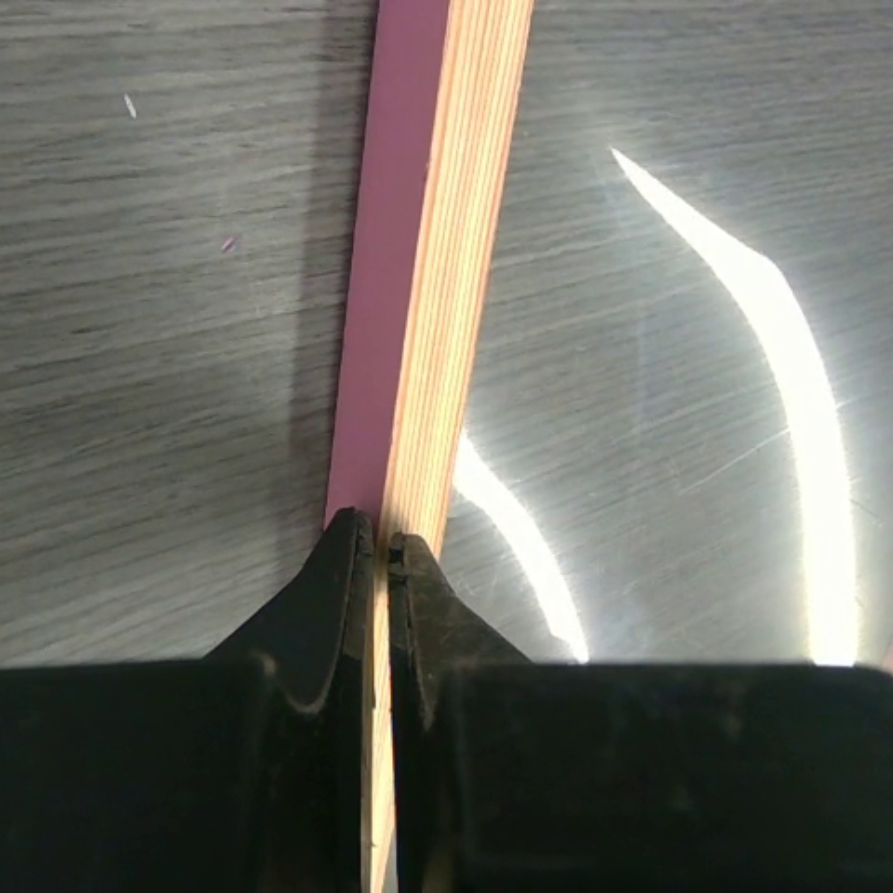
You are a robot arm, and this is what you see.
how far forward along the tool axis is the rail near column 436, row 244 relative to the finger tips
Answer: About 2.6 centimeters along the axis.
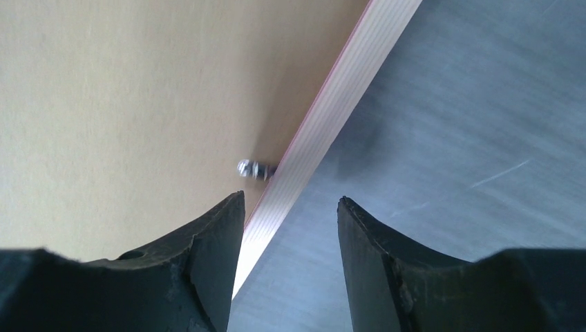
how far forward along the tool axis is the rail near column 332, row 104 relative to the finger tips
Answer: About 2.3 centimeters along the axis.
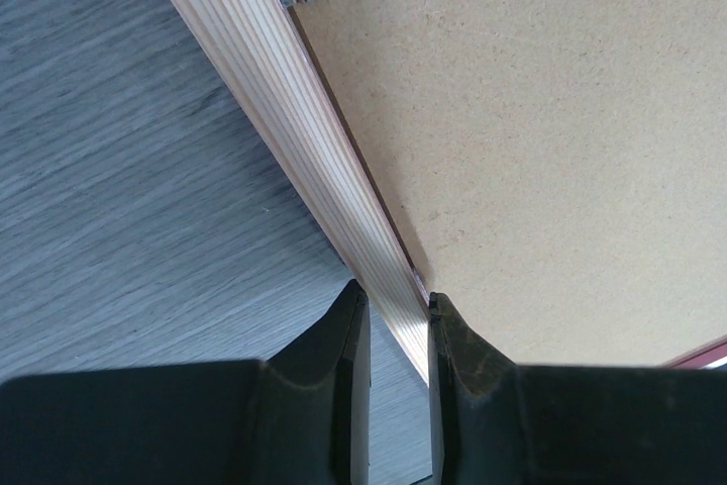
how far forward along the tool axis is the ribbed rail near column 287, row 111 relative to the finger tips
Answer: About 0.8 centimeters along the axis.
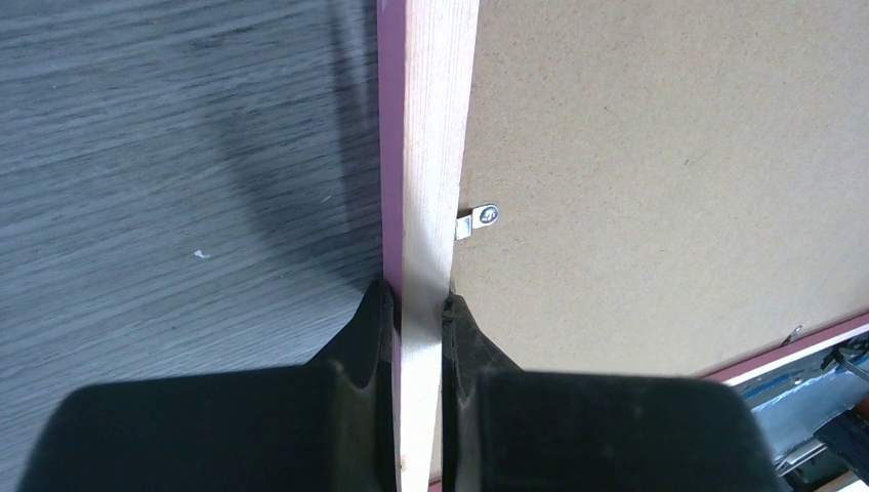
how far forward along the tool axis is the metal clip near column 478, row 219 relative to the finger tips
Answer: About 1.9 centimeters along the axis.
